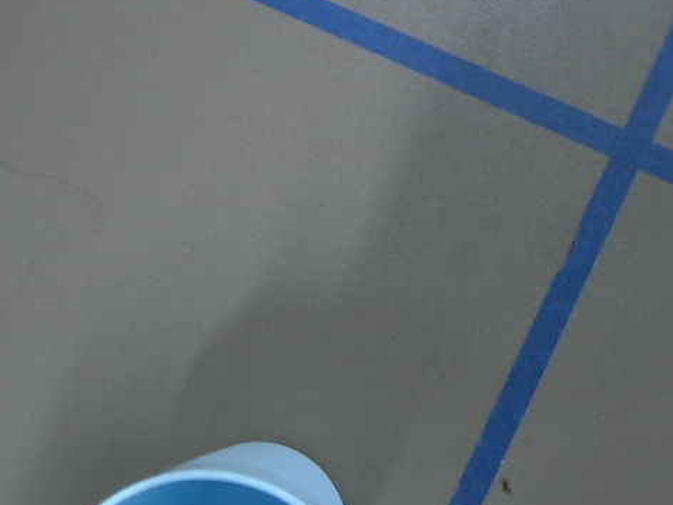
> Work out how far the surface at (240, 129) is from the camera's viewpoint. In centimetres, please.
22.6 centimetres
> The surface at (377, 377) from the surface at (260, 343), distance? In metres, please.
0.041 metres
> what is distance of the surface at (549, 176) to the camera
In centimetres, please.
22.4 centimetres
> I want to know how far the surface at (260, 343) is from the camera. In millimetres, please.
224 millimetres
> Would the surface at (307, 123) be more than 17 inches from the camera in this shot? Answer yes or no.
no
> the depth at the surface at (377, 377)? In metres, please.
0.223 metres
